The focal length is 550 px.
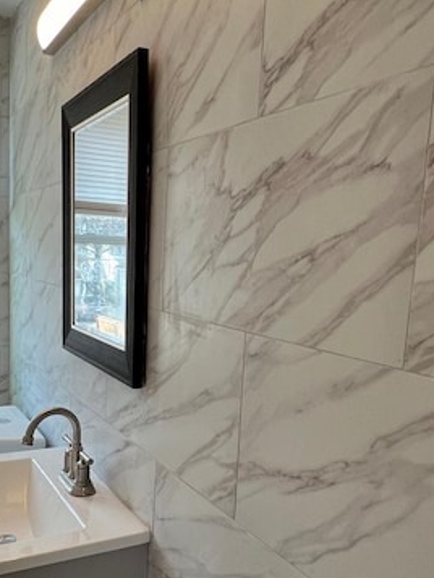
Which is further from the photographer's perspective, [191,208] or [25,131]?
[25,131]

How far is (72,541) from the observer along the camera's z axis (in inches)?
45.3

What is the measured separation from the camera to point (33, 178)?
7.22 ft

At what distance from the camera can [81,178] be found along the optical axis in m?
1.64

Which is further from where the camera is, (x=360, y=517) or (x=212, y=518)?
(x=212, y=518)

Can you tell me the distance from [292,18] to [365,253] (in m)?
0.38

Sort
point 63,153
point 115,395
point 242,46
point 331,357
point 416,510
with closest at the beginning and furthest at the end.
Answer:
point 416,510
point 331,357
point 242,46
point 115,395
point 63,153

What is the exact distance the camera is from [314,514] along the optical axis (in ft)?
2.42

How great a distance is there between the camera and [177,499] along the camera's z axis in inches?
43.4

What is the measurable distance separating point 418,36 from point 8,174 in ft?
7.28

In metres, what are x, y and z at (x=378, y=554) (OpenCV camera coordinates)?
(0.20, 0.33, 0.63)

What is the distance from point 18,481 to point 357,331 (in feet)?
4.29

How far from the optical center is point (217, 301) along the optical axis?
1.00m

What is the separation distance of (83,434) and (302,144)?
119cm

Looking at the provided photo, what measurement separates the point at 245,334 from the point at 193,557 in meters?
0.48

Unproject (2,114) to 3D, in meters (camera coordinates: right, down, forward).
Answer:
(-0.90, -0.72, 2.54)

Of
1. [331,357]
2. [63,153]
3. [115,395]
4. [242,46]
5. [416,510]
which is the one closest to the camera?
[416,510]

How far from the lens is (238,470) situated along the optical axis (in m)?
0.91

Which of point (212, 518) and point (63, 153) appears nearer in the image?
point (212, 518)

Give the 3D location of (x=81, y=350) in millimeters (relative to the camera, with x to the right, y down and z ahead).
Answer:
(-380, 189, 1589)

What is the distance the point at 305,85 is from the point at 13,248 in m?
1.97

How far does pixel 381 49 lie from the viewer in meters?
0.69

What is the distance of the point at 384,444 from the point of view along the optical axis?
2.09ft
